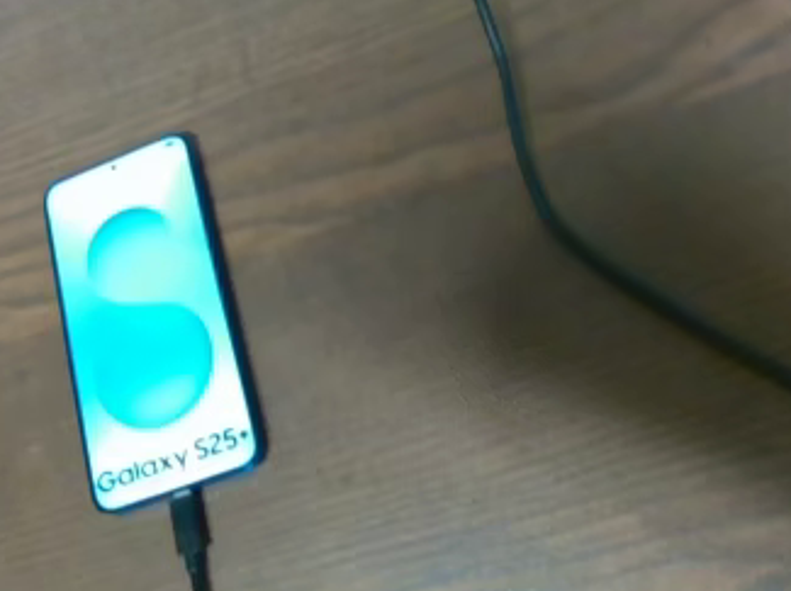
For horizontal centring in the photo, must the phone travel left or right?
right
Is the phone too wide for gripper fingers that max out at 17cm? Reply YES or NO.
NO
